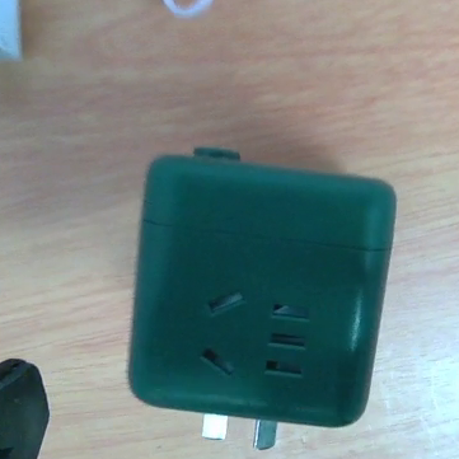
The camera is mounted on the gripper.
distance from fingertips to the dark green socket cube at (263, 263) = 3 cm
